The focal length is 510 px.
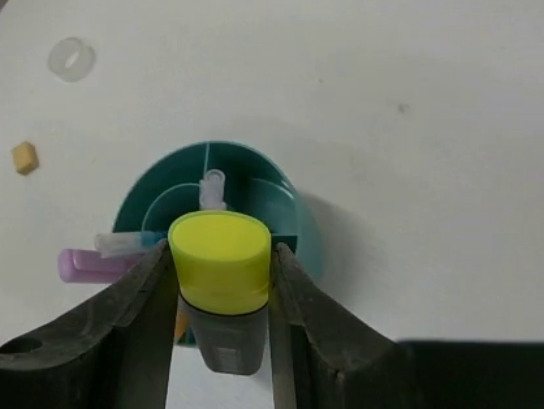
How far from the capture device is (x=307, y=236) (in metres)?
0.35

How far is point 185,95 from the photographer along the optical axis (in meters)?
0.52

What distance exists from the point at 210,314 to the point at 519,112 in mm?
358

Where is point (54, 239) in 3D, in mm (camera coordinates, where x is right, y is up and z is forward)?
(-225, -36, 516)

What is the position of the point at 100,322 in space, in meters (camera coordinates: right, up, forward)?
(-0.029, -0.020, 0.086)

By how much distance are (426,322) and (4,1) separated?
0.73 m

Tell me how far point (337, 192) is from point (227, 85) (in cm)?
16.6

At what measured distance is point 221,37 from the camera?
0.53 metres

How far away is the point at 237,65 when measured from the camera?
515 millimetres

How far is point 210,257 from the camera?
13.0cm

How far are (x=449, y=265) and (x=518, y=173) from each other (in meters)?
0.09

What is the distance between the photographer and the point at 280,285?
0.11 meters

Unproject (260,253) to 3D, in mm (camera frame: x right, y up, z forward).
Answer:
(-3, -12, 132)

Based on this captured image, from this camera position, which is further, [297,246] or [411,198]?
[411,198]

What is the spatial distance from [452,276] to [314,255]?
4.18 inches

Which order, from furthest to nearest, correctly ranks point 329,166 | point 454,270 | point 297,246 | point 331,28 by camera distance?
1. point 331,28
2. point 329,166
3. point 454,270
4. point 297,246

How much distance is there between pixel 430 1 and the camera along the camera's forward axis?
0.47 m

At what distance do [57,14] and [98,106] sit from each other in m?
0.18

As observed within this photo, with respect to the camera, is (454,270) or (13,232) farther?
(13,232)

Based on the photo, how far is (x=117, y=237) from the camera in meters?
0.31

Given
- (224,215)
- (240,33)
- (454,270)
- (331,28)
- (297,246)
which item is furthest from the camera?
(240,33)

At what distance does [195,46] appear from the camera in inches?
21.33

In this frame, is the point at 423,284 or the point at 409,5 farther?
the point at 409,5
